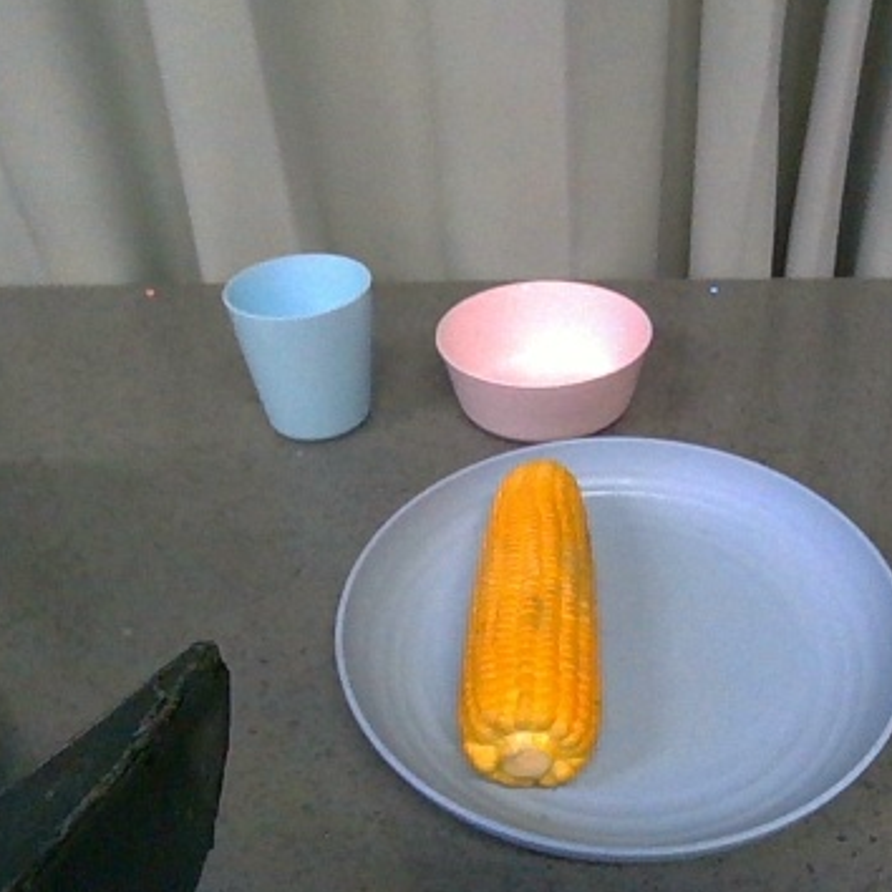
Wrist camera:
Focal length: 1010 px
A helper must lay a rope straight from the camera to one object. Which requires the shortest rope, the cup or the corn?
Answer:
the corn
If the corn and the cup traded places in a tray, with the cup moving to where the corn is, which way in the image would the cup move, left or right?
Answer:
right
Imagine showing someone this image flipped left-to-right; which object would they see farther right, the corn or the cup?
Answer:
the cup
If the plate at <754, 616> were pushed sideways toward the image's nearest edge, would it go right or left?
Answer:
right
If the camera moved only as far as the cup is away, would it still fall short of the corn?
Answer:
no
